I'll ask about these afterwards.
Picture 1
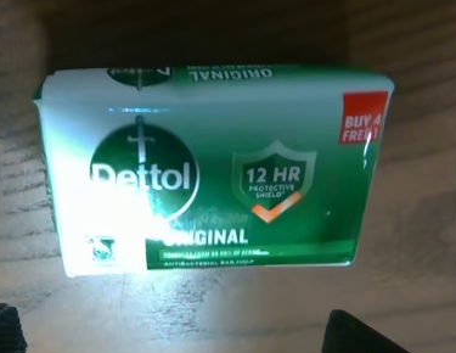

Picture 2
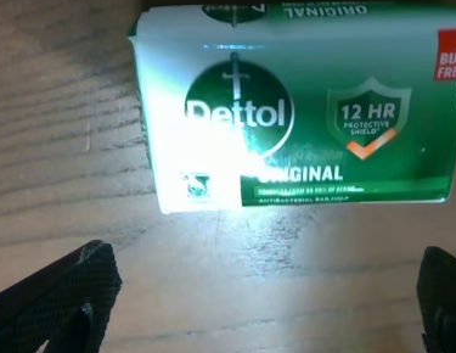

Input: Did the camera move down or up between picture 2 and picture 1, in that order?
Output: up
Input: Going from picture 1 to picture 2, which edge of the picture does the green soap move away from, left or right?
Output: left
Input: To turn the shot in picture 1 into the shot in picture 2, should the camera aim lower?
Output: yes
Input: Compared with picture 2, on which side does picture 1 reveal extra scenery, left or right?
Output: right
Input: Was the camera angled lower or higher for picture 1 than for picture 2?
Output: higher
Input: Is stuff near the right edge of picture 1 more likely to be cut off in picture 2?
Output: yes
